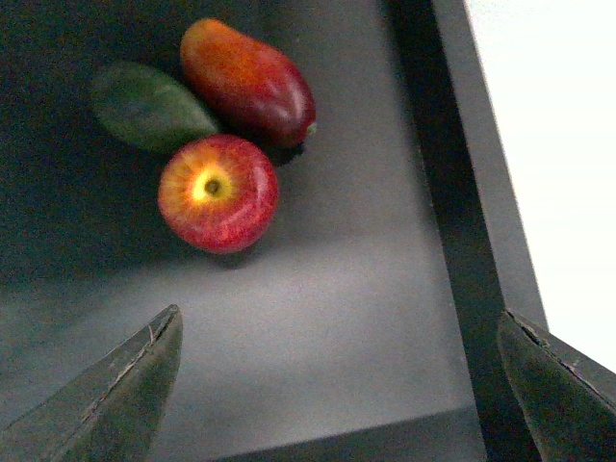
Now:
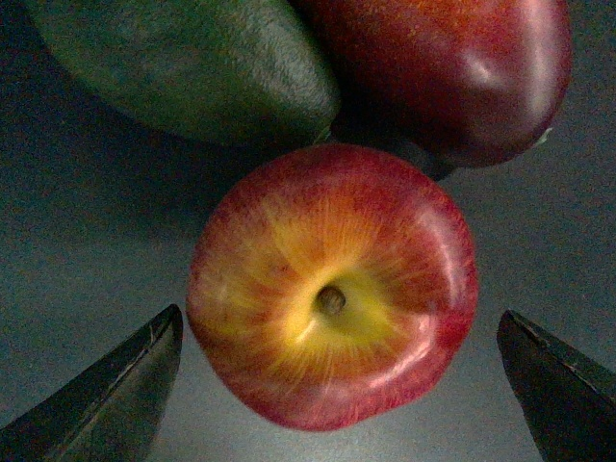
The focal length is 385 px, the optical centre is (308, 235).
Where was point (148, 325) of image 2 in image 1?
on the gripper
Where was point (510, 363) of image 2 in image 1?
on the gripper
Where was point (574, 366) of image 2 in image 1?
on the gripper
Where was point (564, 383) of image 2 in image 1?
on the gripper
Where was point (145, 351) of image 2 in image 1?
on the gripper
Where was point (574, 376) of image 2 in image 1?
on the gripper
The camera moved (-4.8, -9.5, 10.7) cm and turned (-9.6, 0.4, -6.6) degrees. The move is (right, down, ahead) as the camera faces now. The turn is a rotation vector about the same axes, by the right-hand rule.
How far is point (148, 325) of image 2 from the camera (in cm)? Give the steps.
In image 1: it moves with the camera, so can't triangulate
Estimated depth ≈ 8.8 cm
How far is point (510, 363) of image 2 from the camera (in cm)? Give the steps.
In image 1: it moves with the camera, so can't triangulate
Estimated depth ≈ 9.5 cm
